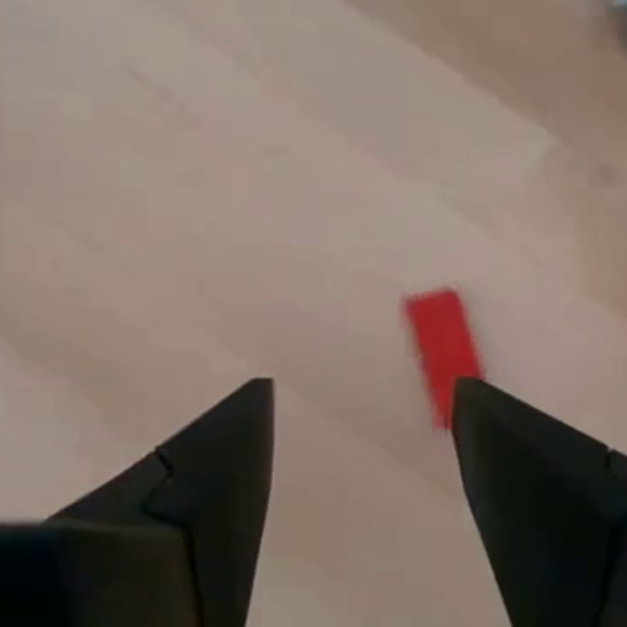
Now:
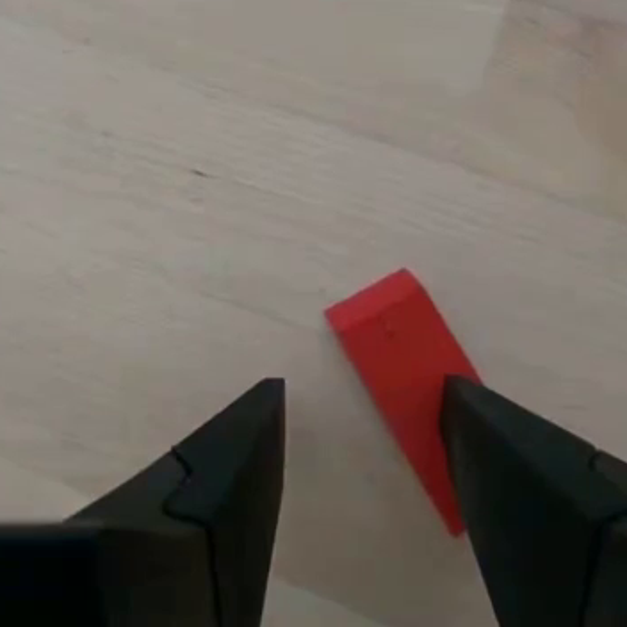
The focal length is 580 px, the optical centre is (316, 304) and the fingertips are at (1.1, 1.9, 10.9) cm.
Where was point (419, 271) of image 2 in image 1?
[465, 290]
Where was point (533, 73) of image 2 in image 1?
[560, 190]
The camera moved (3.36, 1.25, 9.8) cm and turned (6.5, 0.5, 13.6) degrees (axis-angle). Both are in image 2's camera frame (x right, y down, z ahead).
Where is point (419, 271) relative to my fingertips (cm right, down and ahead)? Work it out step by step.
Match in image 1: (465, 290)
Lens distortion: small
Corrected for the turn = (465, 290) rotated by (-6.5, -0.5, -13.6) degrees = (460, 321)
Parallax in y = 321 - 271 = 50 px
Pixels from centre = 321 - 304 = 17 px
Depth = (focal length · move down - pixels from centre · move ahead) / parallax = (580 · 1.25 - 17 · 9.8) / 50 = (725 - 166.6) / 50 = 558.4 / 50 = 11.2 cm
Right of the camera = (x - centre x) · depth / focal length = (419 - 316) · 11.2 / 580 = 2.0 cm
Down from the camera = (y - centre y) · depth / focal length = (271 - 304) · 11.2 / 580 = -0.6 cm
Offset = (right, down, depth) - fingertips = (2.0, -0.6, 11.2) - (1.1, 1.9, 10.9) = (0.9, -2.5, 0.3) cm
Between the fingers? no
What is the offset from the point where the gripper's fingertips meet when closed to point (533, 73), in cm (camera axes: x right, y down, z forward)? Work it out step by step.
Match in image 1: (560, 190)
Lens distortion: small
Corrected for the turn = (560, 190) rotated by (-6.5, -0.5, -13.6) degrees = (524, 205)
Parallax in y = 205 - 73 = 132 px
Pixels from centre = 205 - 304 = -99 px
Depth = (focal length · move down - pixels from centre · move ahead) / parallax = (580 · 1.25 - (-99) · 9.8) / 132 = (725 - (-970.2)) / 132 = 1695.2 / 132 = 12.8 cm
Right of the camera = (x - centre x) · depth / focal length = (533 - 316) · 12.8 / 580 = 4.8 cm
Down from the camera = (y - centre y) · depth / focal length = (73 - 304) · 12.8 / 580 = -5.1 cm
Offset = (right, down, depth) - fingertips = (4.8, -5.1, 12.8) - (1.1, 1.9, 10.9) = (3.7, -7.0, 1.9) cm
Between the fingers? no
